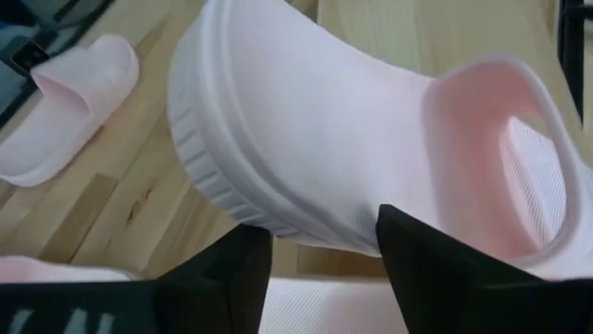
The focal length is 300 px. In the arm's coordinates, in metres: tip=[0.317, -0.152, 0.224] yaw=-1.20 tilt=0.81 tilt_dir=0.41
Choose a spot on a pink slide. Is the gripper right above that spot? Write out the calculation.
Pink slide: at (85, 80)
Where the gripper would land: (322, 282)
Error right in the image ≈ -0.307 m
Error up in the image ≈ 0.246 m
Image right, in the arm's axes = (cos(yaw), sin(yaw)) = (cos(-1.20), sin(-1.20)) = (0.362, -0.932)
Image up, in the arm's axes = (-sin(yaw), cos(yaw)) = (0.932, 0.362)
Move = error right × image right + error up × image up = -0.307 × (0.362, -0.932) + 0.246 × (0.932, 0.362) = (0.118, 0.375) m
Target = tip + move = (0.317, -0.152) + (0.118, 0.375) = (0.435, 0.223) m
Distance to move = √(0.118² + 0.375²) = 0.393 m
Lined up (within 0.02 m)? 0.393 ≥ 0.02, so no
